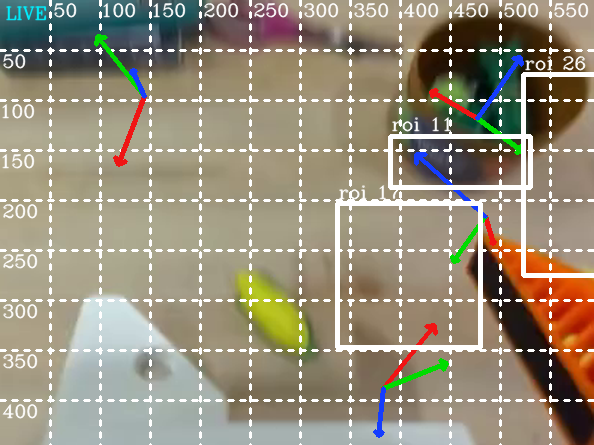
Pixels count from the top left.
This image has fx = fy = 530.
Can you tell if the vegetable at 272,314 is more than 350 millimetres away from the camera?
yes
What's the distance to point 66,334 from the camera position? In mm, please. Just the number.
432
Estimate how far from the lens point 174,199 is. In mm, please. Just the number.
493
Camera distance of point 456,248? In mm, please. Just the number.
504
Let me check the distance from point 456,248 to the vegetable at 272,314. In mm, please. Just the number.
182
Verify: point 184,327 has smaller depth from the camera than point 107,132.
yes
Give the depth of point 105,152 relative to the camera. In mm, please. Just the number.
506
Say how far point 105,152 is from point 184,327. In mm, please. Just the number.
194
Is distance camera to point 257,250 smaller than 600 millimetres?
yes
